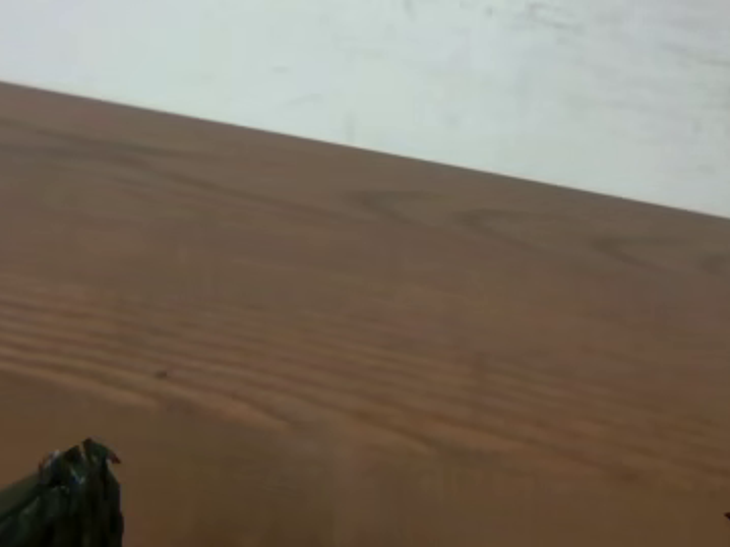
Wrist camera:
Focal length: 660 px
lens-to-plain white wall located at 592,21 distance - 0.522 m.
lens-to-surface at 613,173 distance - 0.594 m.
lens-to-surface at 531,84 distance - 0.556 m.
lens-to-surface at 33,497 distance - 0.087 m.
